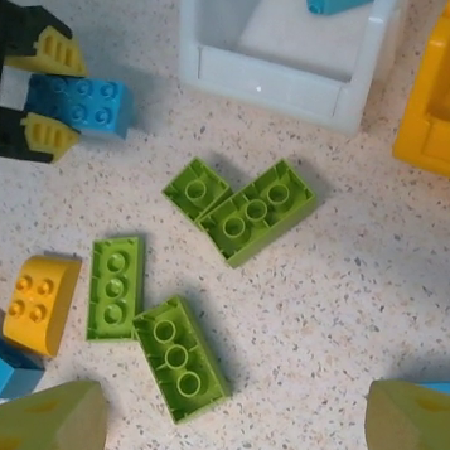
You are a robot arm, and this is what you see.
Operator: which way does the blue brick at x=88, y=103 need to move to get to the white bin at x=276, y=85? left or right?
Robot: right
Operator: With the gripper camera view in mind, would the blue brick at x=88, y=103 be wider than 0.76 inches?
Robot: Yes.
